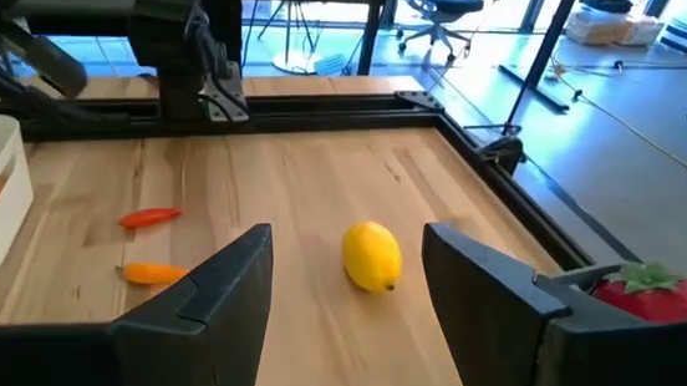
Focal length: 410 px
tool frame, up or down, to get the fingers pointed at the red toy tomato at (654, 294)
It's down in the gripper's frame.
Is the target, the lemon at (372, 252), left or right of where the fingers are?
The lemon at (372, 252)? right.
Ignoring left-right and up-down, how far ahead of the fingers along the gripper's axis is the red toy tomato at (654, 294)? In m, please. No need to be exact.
Looks like 0.12 m.
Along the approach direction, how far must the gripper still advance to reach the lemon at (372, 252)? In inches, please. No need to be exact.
Something like 8 in.
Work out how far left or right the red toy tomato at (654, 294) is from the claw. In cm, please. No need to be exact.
About 21 cm right.
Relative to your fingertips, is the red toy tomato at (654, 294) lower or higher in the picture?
The red toy tomato at (654, 294) is lower in the picture.
